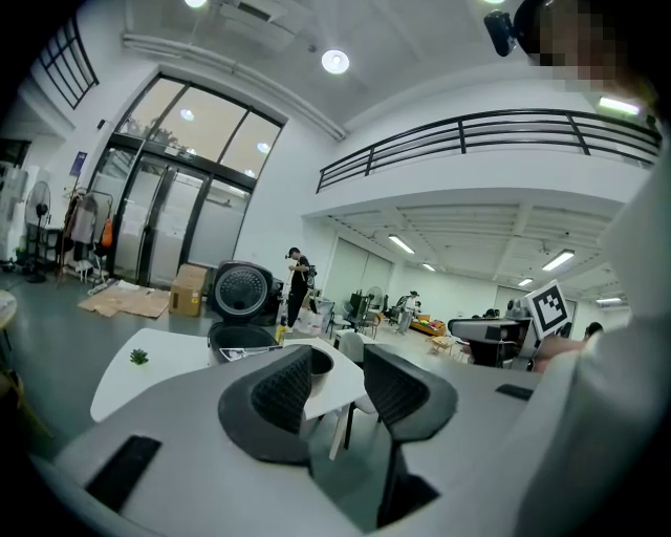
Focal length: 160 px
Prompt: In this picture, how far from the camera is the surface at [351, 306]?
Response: 4.50 meters

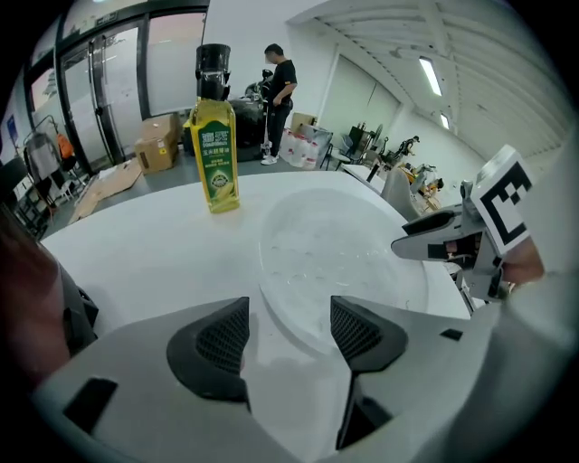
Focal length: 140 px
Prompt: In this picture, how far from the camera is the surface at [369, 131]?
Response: 3.04 meters

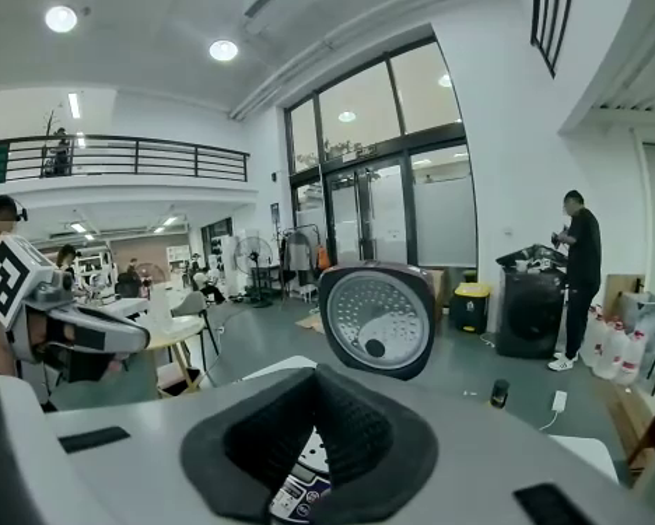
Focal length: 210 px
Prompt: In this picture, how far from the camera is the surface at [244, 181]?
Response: 4.59 meters

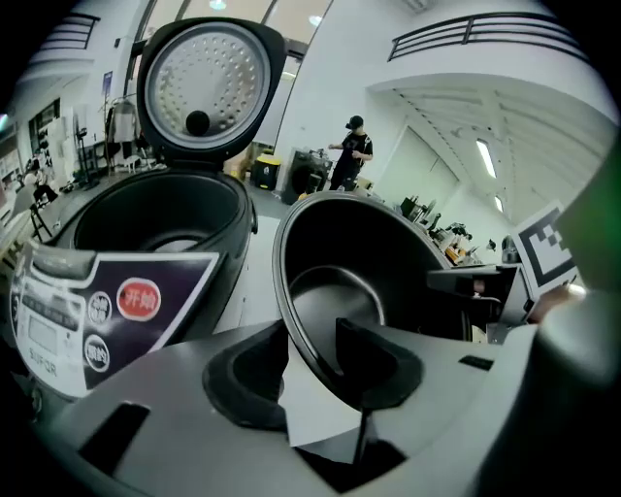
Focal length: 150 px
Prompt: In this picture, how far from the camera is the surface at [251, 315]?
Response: 0.25 meters

